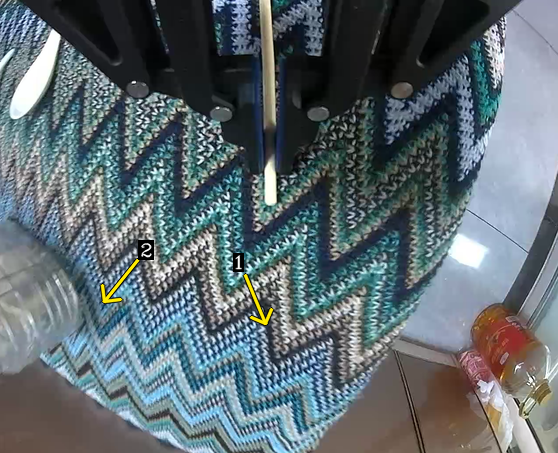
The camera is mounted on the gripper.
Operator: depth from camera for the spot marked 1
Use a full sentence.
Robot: The image puts the spot marked 1 at a depth of 14.2 cm.
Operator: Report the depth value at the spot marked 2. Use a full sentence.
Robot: In camera coordinates, the spot marked 2 has a depth of 16.1 cm.
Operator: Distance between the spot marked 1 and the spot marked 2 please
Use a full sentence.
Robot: distance from the spot marked 1 to the spot marked 2 is roughly 12.0 cm
